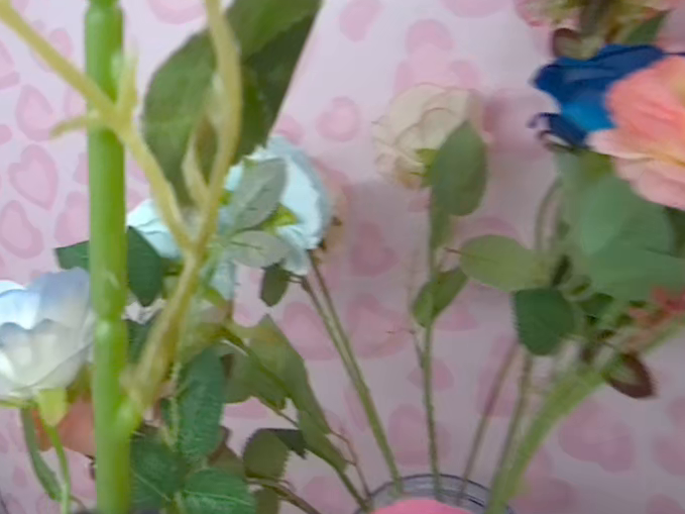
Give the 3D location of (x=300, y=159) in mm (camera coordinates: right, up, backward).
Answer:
(-24, 48, -364)

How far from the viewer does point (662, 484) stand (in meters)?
0.698

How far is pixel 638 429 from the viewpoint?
2.245ft

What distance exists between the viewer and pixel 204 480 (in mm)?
341

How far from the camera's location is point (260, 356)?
496 mm

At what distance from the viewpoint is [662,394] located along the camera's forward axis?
668 millimetres

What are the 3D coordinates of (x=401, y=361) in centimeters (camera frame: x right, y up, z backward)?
(4.3, -8.8, -71.1)

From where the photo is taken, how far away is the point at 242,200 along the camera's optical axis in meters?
0.356

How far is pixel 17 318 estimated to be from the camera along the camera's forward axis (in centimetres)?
27.2

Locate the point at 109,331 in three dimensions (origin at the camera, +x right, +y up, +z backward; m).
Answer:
(-0.030, -0.010, -0.086)

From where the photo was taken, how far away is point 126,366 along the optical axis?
88 millimetres

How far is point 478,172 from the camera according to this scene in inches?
20.17
